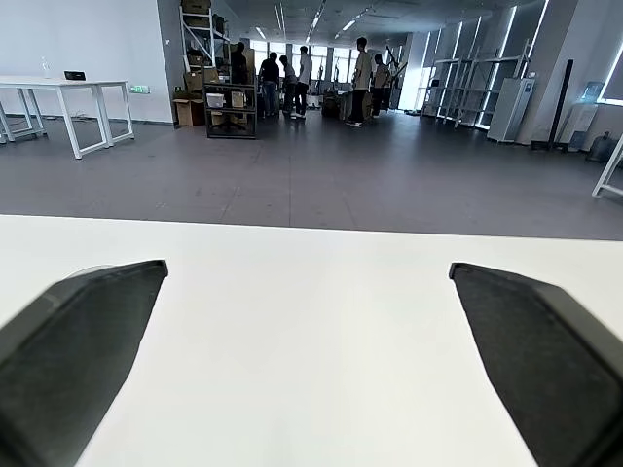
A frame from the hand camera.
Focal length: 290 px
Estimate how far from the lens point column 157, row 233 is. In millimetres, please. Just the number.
382
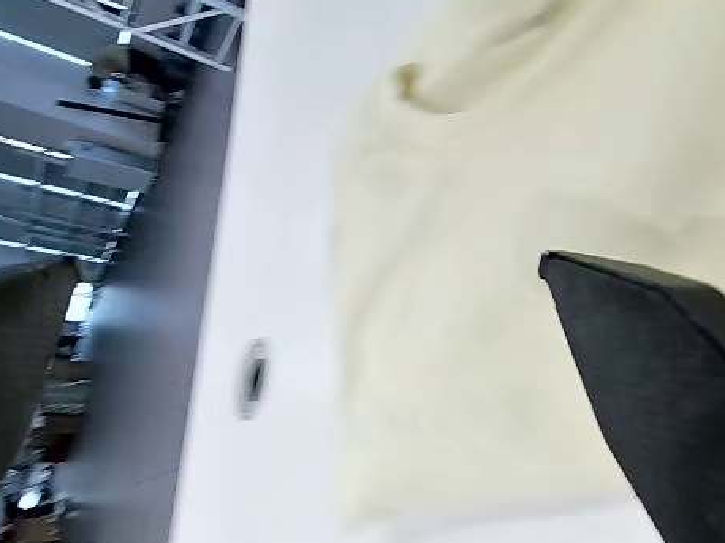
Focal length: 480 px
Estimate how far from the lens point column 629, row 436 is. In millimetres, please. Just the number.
74
